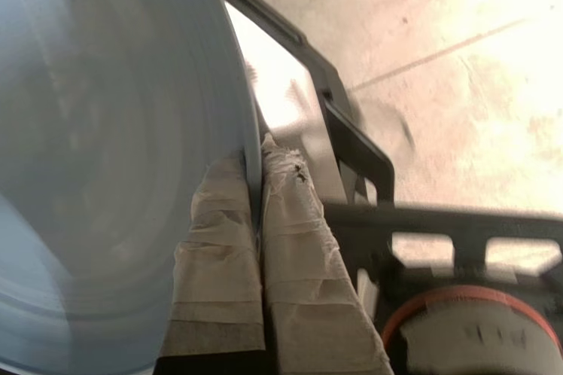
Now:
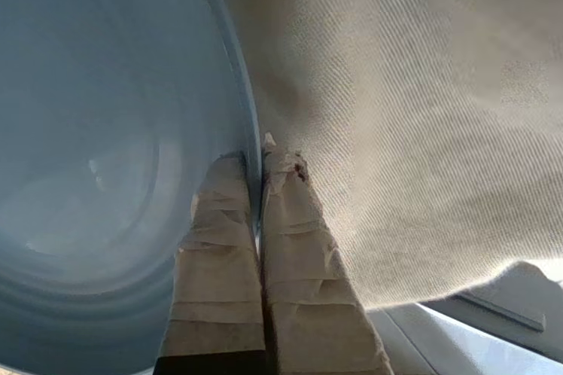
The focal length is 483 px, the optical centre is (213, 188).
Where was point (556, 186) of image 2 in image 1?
out of view
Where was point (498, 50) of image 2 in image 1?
out of view
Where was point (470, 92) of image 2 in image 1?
out of view
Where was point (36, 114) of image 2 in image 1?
out of view
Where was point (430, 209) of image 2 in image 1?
out of view
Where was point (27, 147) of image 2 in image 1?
out of view
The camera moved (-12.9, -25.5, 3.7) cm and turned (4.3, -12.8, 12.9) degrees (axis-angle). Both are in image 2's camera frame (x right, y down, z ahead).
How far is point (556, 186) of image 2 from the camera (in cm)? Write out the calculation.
Same point in image 1: out of view, so can't triangulate
Depth ≈ 13.0 cm
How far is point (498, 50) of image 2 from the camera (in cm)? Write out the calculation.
Same point in image 1: out of view, so can't triangulate
Depth ≈ 11.3 cm
